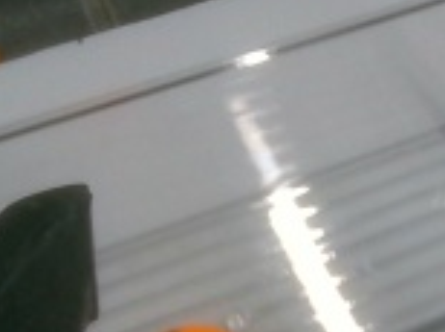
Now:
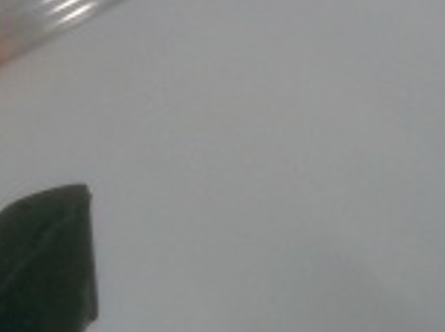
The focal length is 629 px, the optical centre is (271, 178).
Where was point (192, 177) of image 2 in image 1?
out of view
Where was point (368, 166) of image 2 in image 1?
out of view
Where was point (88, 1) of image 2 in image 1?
out of view
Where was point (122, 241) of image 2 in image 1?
out of view
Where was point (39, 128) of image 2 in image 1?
out of view
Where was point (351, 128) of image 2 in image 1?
out of view
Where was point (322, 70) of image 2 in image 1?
out of view
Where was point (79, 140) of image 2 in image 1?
out of view
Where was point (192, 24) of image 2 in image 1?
out of view
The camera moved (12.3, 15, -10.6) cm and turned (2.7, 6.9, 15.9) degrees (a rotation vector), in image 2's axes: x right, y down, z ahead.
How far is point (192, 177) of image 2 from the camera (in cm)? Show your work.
In image 1: out of view, so can't triangulate
Estimated depth: about 24.3 cm
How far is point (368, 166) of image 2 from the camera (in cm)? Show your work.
In image 1: out of view, so can't triangulate
Estimated depth: about 24.0 cm
